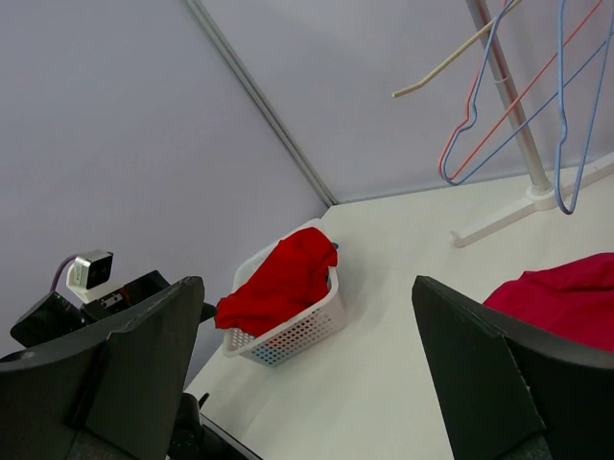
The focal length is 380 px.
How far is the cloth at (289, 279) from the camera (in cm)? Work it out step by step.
Physical size ≈ 23.9 cm
Opposite edges: (240, 329), (329, 241)
Apparent size = √((329 − 240)² + (329 − 241)²) = 125 px
Distance = focal length × physical size / apparent size = 380 × 23.9 / 125 = 72.7 cm
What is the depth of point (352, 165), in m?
1.09
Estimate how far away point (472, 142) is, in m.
0.82
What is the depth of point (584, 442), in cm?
6.1
